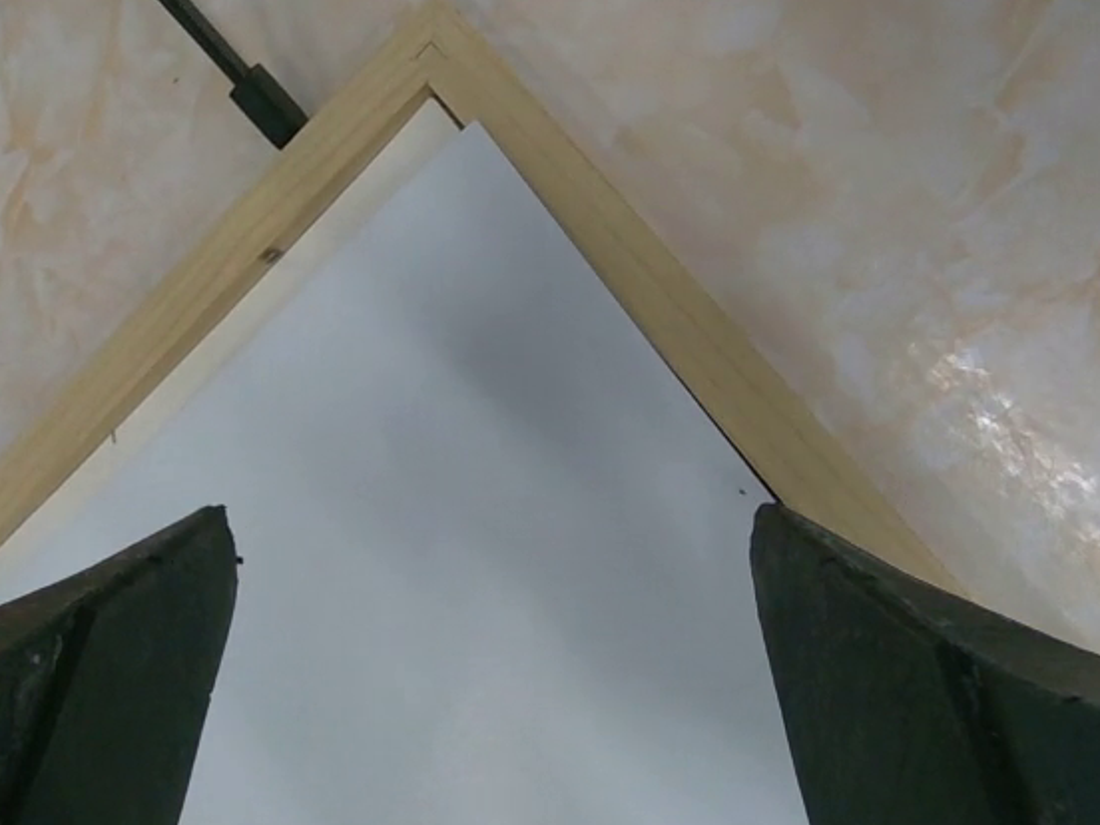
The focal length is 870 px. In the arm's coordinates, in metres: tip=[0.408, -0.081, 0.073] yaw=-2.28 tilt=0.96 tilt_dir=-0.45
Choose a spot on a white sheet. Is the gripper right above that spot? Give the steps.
White sheet: pixel (469, 523)
Where the gripper would land: (578, 506)
Gap right in the image ≈ -0.027 m
Gap up in the image ≈ -0.005 m
Image right, in the arm's axes = (cos(yaw), sin(yaw)) = (cos(-2.28), sin(-2.28)) = (-0.651, -0.759)
Image up, in the arm's axes = (-sin(yaw), cos(yaw)) = (0.759, -0.651)
Move = gap right × image right + gap up × image up = -0.027 × (-0.651, -0.759) + (-0.005) × (0.759, -0.651) = (0.014, 0.024) m
Goal = tip + move = (0.408, -0.081) + (0.014, 0.024) = (0.422, -0.057) m
Length of the move = √(0.014² + 0.024²) = 0.028 m
Lined up (within 0.02 m)? 0.028 ≥ 0.02, so no
